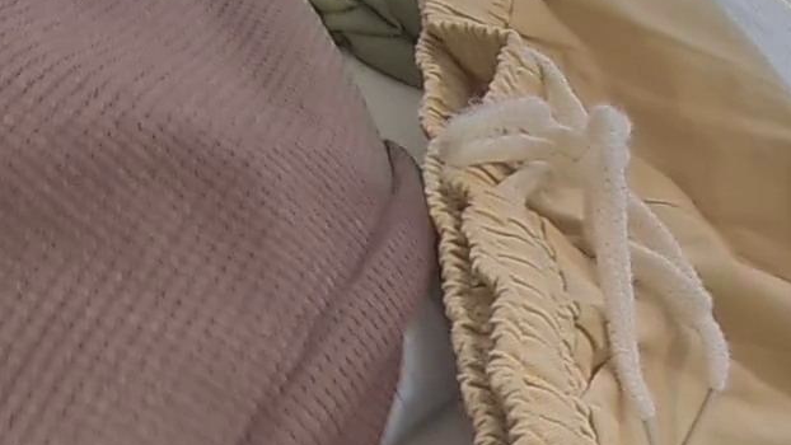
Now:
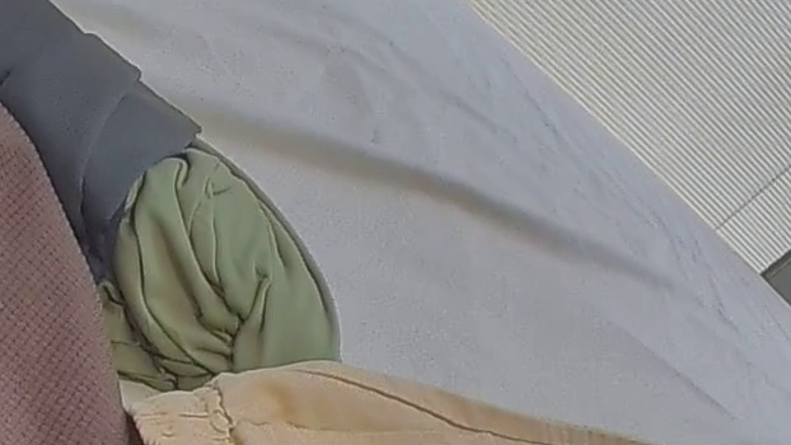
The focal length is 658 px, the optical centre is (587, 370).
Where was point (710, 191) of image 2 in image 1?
out of view
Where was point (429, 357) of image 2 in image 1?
hidden
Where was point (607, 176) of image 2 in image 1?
out of view
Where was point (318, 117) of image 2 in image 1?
out of view
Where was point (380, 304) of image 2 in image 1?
out of view
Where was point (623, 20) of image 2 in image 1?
out of view
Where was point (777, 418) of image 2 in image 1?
out of view
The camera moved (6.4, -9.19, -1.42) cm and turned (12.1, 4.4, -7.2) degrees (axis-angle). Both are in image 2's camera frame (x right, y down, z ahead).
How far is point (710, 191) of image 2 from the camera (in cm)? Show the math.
Same point in image 1: out of view, so can't triangulate
Estimated depth ≈ 142.8 cm
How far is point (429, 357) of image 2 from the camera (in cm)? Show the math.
Same point in image 1: hidden, so can't triangulate
Estimated depth ≈ 36.0 cm
